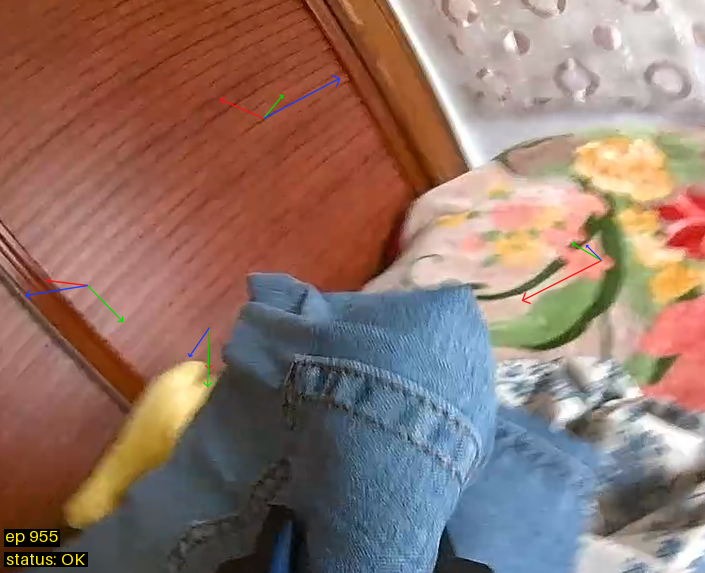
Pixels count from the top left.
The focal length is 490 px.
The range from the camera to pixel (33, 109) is 0.474 metres.
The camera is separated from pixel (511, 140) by 1.694 metres.
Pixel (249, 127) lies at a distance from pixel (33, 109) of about 0.306 metres.
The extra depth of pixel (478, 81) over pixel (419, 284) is 0.959 metres.
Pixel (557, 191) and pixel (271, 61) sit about 0.483 metres from each other.
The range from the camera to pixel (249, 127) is 0.676 metres.
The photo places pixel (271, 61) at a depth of 0.696 metres.
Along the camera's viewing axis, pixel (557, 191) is 0.725 metres out.
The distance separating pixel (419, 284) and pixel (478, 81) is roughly 1.264 metres.
